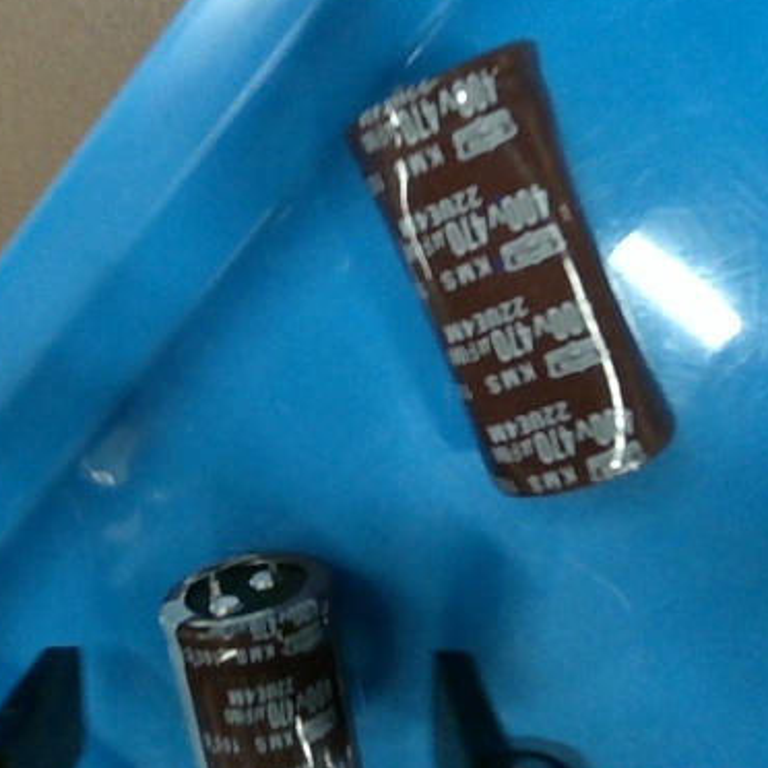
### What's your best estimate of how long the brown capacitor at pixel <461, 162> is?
59 mm

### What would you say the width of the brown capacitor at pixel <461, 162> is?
23 mm

